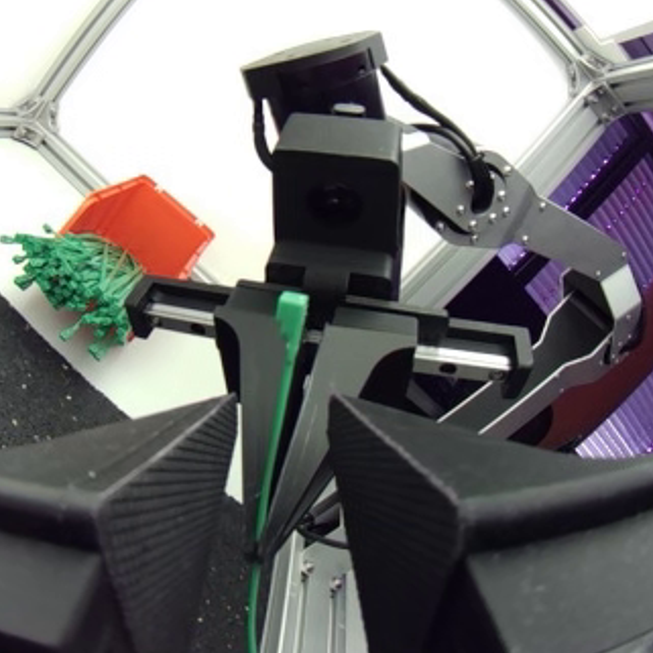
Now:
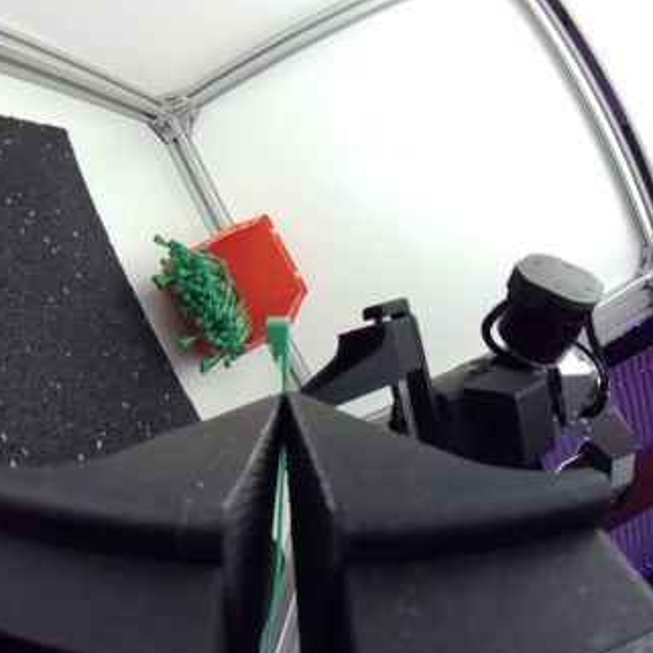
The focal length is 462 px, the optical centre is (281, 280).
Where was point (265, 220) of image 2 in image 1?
[145, 181]
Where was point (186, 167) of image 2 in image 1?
[61, 162]
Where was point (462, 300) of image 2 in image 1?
hidden
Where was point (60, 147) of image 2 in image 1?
out of view
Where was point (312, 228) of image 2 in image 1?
[205, 172]
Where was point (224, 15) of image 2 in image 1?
[33, 0]
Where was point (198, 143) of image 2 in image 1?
[66, 136]
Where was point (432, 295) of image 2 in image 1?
hidden
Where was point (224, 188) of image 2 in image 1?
[106, 167]
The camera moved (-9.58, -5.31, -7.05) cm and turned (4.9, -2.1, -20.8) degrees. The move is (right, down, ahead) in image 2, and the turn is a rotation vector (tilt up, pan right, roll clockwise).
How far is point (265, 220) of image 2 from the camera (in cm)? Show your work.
Same point in image 1: (145, 181)
Lens distortion: too large to triangulate
Depth ≈ 73.2 cm
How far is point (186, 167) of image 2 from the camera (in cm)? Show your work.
Same point in image 1: (61, 162)
Lens distortion: too large to triangulate
Depth ≈ 84.4 cm
